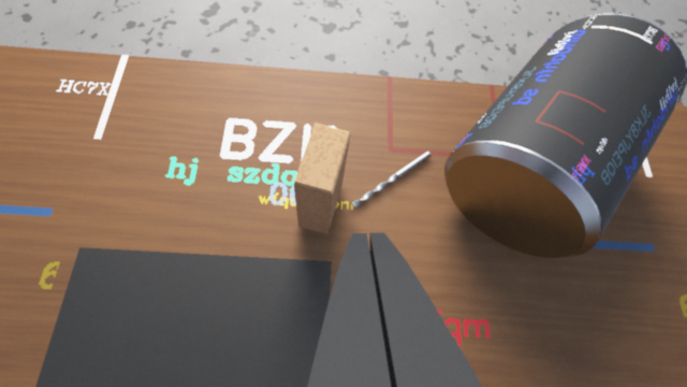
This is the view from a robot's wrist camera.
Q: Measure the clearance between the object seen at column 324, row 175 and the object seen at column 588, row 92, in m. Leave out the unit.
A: 0.050
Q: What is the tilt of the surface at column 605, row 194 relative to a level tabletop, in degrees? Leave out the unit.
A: 36
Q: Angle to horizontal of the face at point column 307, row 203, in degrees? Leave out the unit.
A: 90
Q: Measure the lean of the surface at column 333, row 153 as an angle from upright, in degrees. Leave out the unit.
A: 90
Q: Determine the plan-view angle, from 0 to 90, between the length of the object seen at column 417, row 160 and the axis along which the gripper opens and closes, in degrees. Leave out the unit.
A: 36
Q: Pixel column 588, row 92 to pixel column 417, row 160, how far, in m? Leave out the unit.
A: 0.090
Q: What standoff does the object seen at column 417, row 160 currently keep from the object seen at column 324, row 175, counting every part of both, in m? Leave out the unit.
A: 0.008
